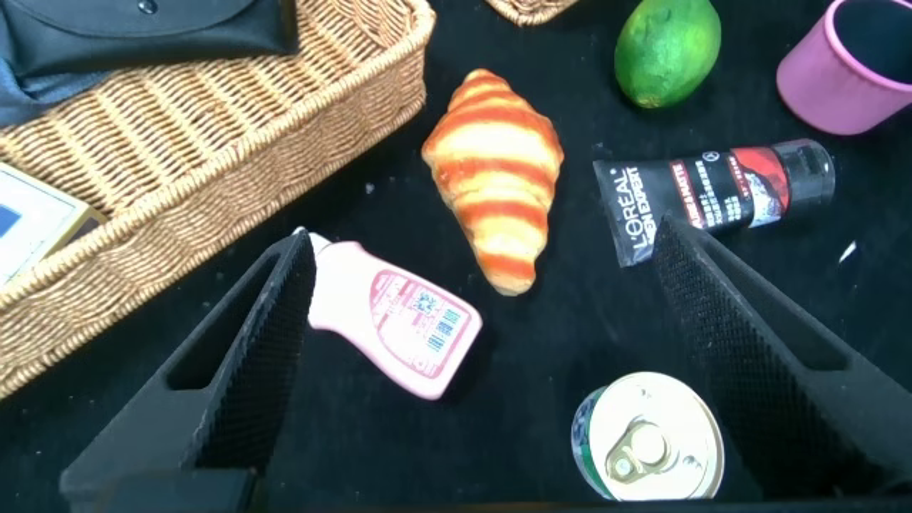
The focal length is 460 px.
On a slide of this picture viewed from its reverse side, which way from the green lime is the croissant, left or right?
right
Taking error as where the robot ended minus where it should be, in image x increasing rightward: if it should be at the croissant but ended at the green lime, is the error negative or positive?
positive
